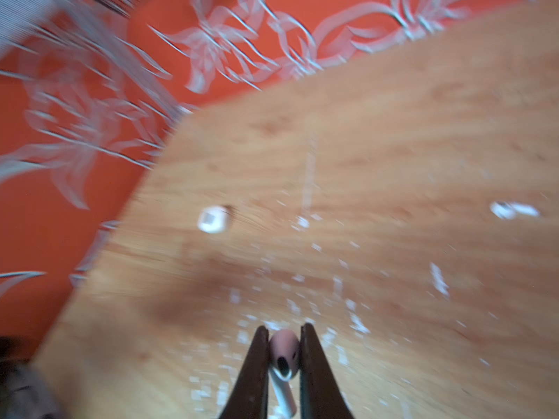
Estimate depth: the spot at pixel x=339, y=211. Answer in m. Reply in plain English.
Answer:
I'd estimate 0.326 metres.
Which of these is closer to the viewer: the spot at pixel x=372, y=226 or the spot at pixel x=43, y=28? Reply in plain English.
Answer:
The spot at pixel x=372, y=226 is closer.
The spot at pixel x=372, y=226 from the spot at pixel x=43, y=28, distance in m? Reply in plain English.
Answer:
They're about 0.852 metres apart.
